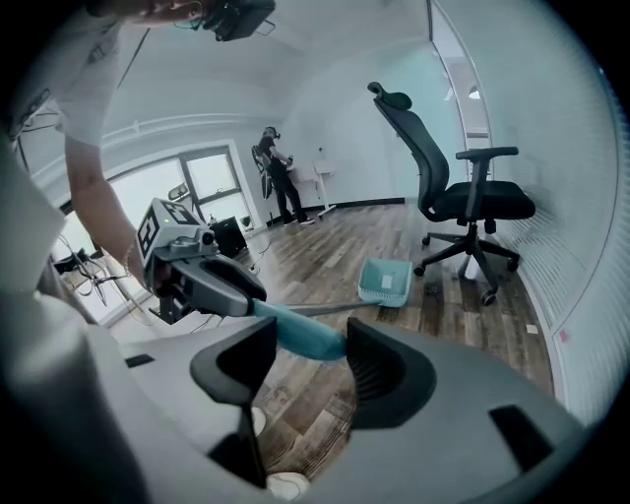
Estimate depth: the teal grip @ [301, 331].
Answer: 10.0 cm
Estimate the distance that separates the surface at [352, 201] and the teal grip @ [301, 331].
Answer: 274.2 cm
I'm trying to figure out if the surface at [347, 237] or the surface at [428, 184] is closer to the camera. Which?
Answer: The surface at [428, 184]
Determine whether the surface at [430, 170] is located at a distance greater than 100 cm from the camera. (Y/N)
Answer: N
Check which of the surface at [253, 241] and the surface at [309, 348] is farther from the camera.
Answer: The surface at [253, 241]
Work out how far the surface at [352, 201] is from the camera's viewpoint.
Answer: 258.8 cm
